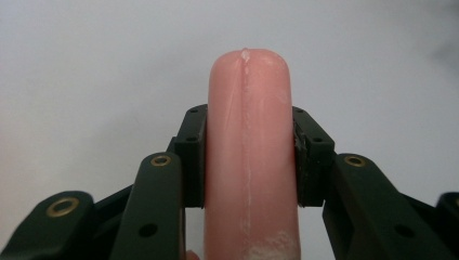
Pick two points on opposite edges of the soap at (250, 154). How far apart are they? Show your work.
Real size ≈ 3.2 cm
Endpoints: (206, 154), (293, 154)
Size in pixels = 293 − 206 = 87 px
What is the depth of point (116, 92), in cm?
18.9
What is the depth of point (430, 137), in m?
0.202
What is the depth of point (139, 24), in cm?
21.7
